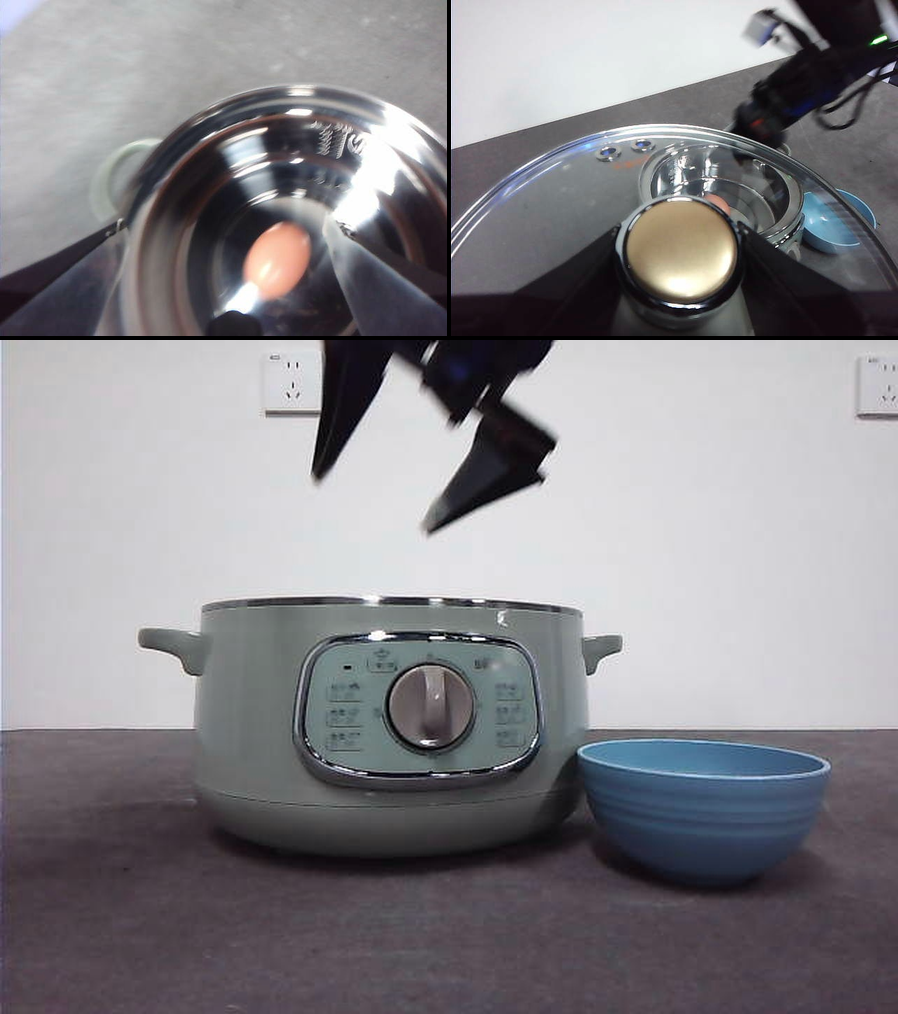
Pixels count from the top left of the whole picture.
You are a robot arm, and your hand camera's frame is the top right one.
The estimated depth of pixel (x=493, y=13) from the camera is 26 inches.
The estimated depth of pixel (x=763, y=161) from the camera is 9 inches.
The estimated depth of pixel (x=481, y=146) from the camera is 31 inches.
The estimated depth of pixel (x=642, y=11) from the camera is 31 inches.
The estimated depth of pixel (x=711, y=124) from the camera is 32 inches.
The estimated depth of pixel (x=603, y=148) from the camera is 8 inches.
